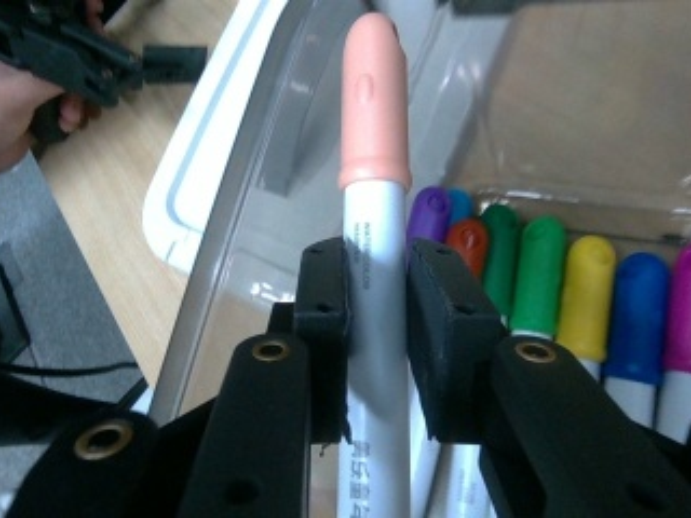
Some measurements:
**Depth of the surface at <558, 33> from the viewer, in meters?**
0.228 meters

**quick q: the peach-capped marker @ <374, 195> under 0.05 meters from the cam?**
no

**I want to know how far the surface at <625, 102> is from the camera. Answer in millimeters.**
209 millimeters

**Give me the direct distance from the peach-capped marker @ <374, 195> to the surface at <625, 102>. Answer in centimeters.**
16.6 centimeters

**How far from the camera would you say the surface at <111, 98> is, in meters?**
0.269 meters

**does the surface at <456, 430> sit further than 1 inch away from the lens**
yes

